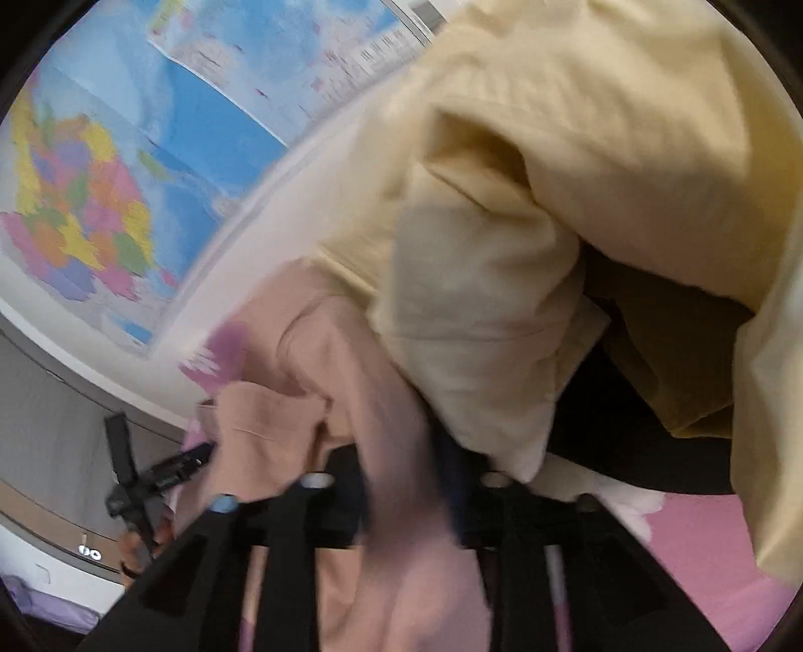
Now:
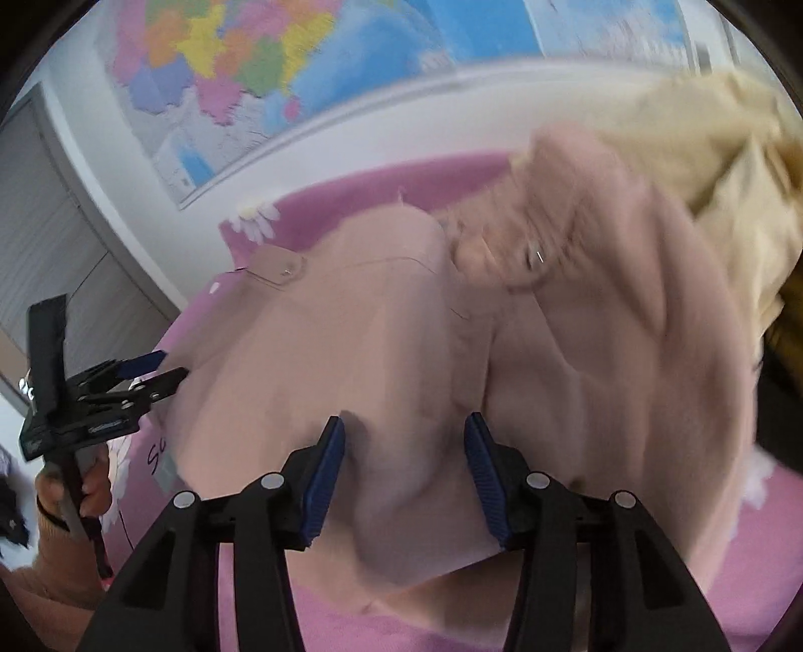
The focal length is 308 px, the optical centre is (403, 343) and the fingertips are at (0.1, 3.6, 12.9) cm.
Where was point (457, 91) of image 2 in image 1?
[255, 219]
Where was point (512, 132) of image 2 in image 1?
[313, 225]
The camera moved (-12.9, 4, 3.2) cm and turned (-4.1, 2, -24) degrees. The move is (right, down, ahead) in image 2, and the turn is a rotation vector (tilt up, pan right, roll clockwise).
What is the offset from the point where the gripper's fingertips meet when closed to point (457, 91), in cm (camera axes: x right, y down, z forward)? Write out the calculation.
Match in image 1: (255, 219)
Lens distortion: too large to triangulate
Depth ≈ 19.5 cm
Right of the camera ≈ 4.6 cm
Down from the camera ≈ -21.7 cm
From the fingertips = (right, down, depth) − fingertips = (4.6, -21.7, 19.5) − (0.1, 3.6, 12.9) = (4.5, -25.3, 6.6) cm
If I closed now, would that point be between the fingertips? no
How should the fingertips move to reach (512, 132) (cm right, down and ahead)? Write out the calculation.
Match in image 1: (313, 225)
Lens distortion: too large to triangulate
Depth ≈ 20.7 cm
Right of the camera ≈ 9.4 cm
Down from the camera ≈ -18.3 cm
From the fingertips = (right, down, depth) − fingertips = (9.4, -18.3, 20.7) − (0.1, 3.6, 12.9) = (9.3, -21.9, 7.8) cm
If I closed now, would that point be between the fingertips? no
